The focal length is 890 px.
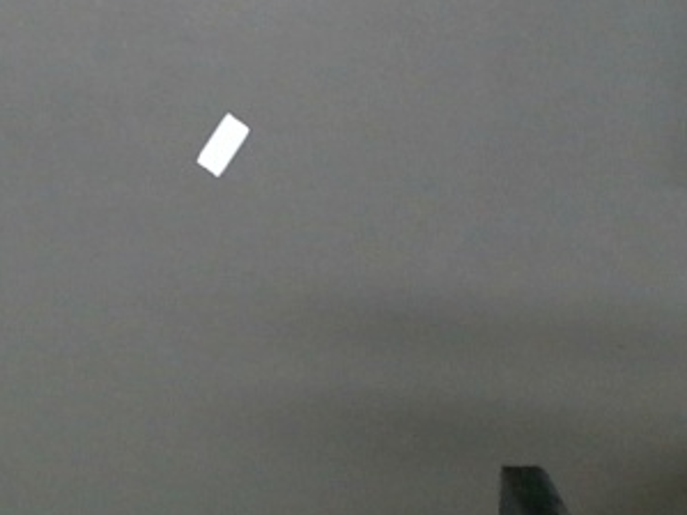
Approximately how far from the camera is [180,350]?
593mm

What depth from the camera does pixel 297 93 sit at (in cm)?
55.9

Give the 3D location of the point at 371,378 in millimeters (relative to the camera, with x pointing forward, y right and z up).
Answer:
(601, 18, -79)

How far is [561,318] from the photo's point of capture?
1.958ft

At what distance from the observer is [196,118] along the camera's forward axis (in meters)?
0.560

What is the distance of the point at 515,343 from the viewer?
59.9 cm

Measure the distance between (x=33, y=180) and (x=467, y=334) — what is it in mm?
300

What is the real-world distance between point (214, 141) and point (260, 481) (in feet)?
0.763

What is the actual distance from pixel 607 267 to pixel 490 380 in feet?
0.349

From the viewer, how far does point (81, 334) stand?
58.8 centimetres

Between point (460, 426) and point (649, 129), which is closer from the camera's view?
point (649, 129)

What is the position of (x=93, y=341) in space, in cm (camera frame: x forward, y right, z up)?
(59.0, -16.6, -5.5)

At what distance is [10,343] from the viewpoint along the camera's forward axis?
58.8 cm

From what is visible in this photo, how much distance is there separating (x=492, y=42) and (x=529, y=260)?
0.468ft

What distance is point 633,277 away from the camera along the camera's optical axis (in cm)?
59.3

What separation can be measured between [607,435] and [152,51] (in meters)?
0.392

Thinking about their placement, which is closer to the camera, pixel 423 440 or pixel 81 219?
pixel 81 219

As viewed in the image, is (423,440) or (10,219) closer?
(10,219)

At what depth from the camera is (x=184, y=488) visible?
61.4 centimetres

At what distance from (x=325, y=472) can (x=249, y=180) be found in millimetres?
205

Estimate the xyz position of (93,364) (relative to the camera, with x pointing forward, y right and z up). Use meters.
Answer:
(0.593, -0.167, -0.071)
